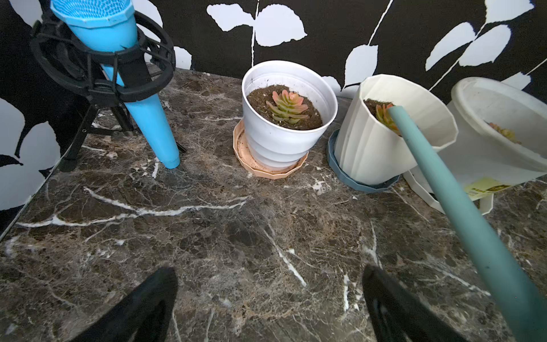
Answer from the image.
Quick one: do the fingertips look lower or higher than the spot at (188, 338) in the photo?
Higher
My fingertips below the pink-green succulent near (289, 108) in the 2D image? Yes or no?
Yes
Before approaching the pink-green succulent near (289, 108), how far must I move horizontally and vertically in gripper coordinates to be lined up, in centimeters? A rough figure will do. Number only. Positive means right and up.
(+3, +3)
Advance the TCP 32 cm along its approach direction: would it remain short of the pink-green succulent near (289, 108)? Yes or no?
No
